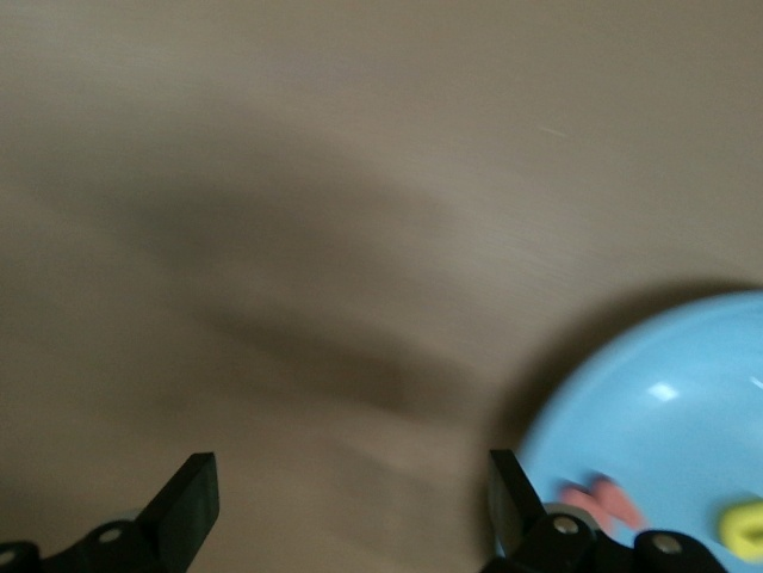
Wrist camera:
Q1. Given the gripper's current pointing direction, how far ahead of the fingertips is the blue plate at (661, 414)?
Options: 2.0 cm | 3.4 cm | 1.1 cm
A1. 3.4 cm

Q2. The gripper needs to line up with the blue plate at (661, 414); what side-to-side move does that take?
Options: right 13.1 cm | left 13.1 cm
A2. right 13.1 cm

